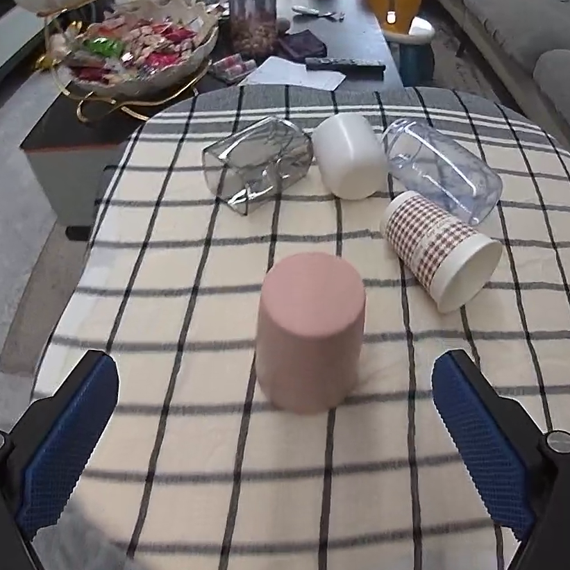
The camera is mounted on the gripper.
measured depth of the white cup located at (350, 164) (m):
0.388
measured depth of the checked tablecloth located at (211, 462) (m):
0.265
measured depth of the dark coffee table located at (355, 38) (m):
0.900
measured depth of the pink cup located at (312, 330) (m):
0.218
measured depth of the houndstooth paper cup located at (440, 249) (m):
0.311
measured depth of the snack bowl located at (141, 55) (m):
0.664
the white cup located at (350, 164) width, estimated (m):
0.068
